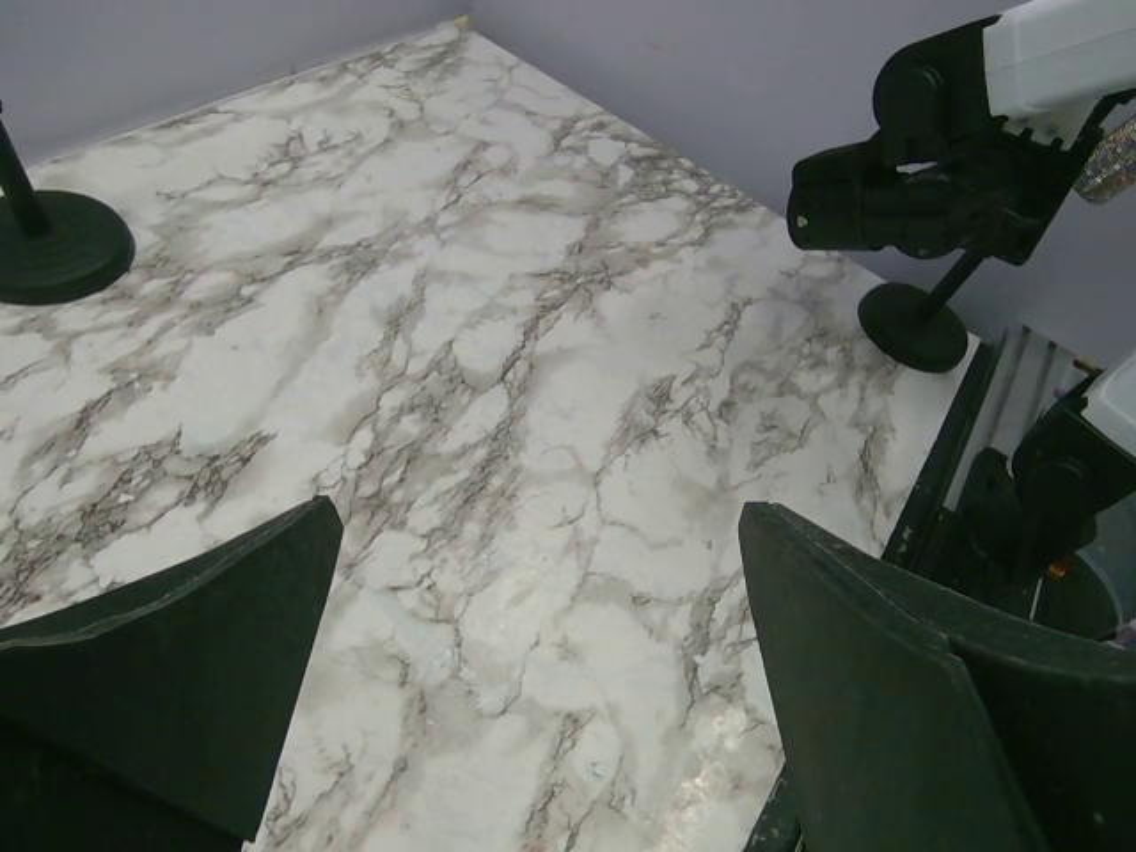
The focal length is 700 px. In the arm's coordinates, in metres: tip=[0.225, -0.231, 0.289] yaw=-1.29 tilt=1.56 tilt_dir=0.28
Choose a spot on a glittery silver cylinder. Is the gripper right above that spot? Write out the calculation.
Glittery silver cylinder: pixel (1110, 169)
Spot straight below the gripper: (450, 797)
Gap right in the image ~ 0.324 m
Gap up in the image ~ 0.287 m
Image right, in the arm's axes = (cos(yaw), sin(yaw)) = (cos(-1.29), sin(-1.29)) = (0.277, -0.961)
Image up, in the arm's axes = (-sin(yaw), cos(yaw)) = (0.961, 0.277)
Move = gap right * image right + gap up * image up = 0.324 * (0.277, -0.961) + 0.287 * (0.961, 0.277) = (0.366, -0.232) m
New position = tip + move = (0.225, -0.231) + (0.366, -0.232) = (0.591, -0.463) m
Length of the move = sqrt(0.366**2 + (-0.232)**2) = 0.433 m
Lined up (within 0.02 m)? 0.433 >= 0.02, so no
